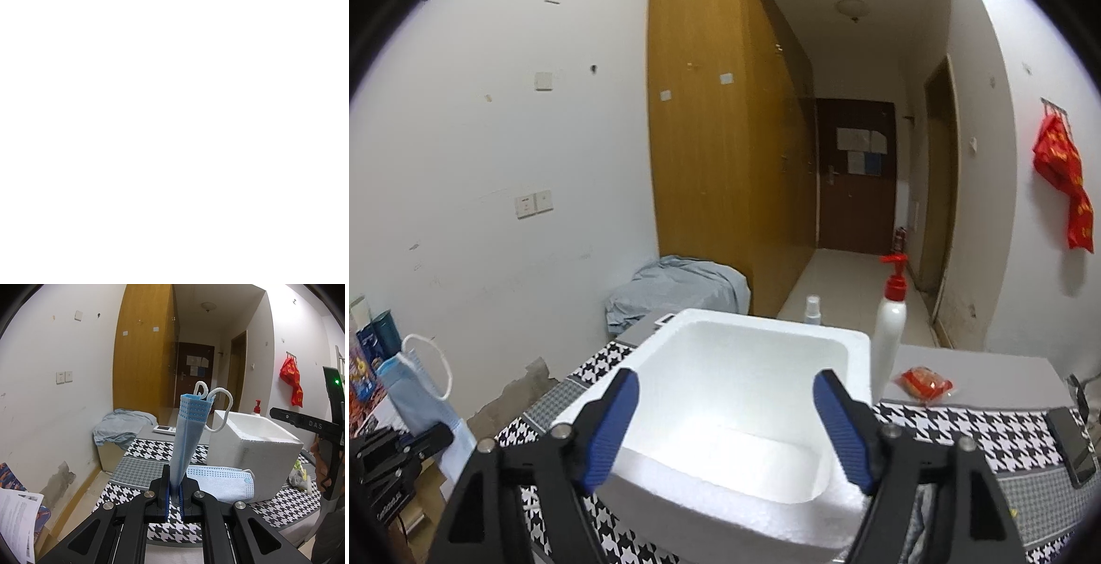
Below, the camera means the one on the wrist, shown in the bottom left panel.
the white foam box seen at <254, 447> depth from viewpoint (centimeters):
17.7
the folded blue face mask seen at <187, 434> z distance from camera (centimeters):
7.4
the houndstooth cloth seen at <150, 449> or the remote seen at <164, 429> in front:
houndstooth cloth
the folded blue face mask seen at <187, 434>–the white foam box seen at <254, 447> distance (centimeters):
15.8
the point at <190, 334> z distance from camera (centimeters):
309.0
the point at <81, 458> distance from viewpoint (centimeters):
99.1
